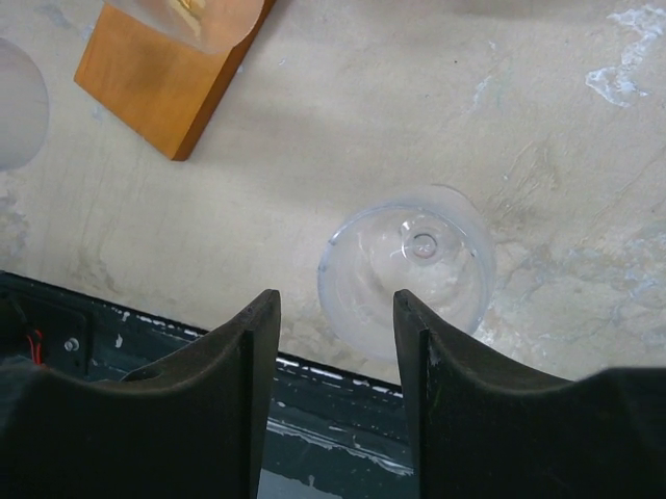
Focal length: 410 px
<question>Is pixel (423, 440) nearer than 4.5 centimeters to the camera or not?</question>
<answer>No</answer>
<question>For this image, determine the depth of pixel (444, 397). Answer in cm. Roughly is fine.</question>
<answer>8 centimeters</answer>
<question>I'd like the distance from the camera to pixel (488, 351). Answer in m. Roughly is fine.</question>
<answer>0.09 meters</answer>
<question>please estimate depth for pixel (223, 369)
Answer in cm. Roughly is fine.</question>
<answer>8 centimeters</answer>
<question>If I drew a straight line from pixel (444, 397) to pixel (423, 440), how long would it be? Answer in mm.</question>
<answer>26 millimeters</answer>
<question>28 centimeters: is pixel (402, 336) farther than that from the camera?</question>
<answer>No</answer>
